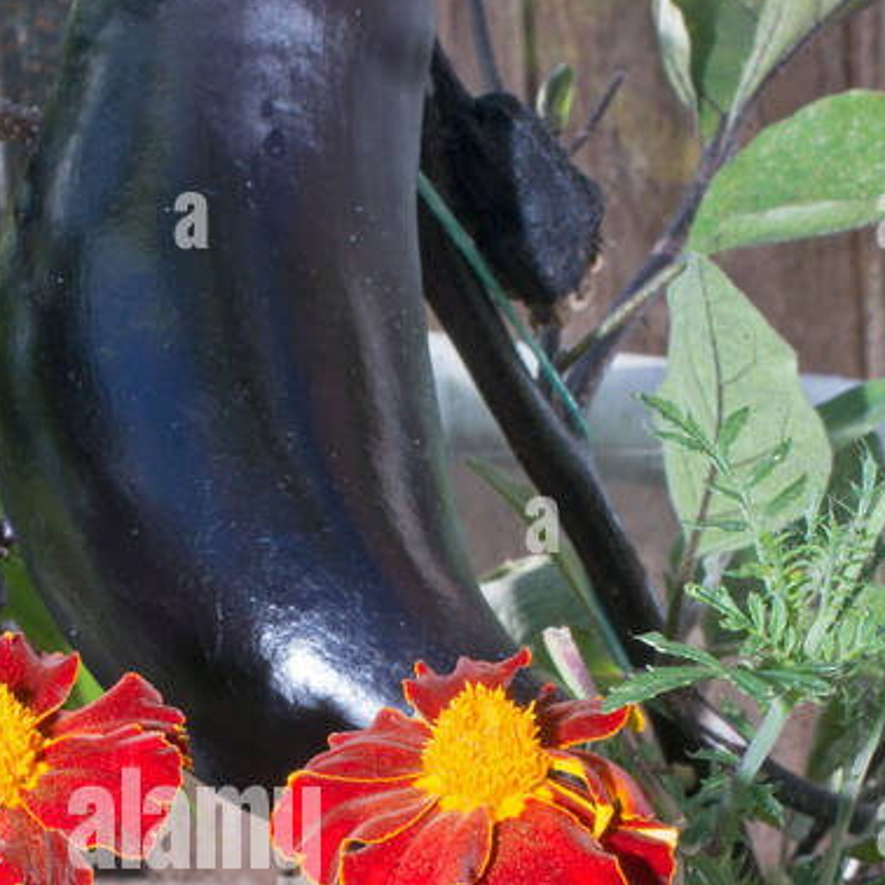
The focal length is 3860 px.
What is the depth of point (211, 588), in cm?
49.1
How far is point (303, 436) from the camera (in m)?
0.492
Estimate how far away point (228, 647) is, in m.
0.493
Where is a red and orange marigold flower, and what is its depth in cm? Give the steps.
Pixel: (483, 815)
Edge pixels: (286, 785), (675, 844)
Apparent size = √((675 − 286)² + (844 − 785)²) = 393 px
Actual size ≈ 4.6 cm
Depth = focal length × actual size / apparent size = 3860 × 4.6 / 393 = 45.2 cm
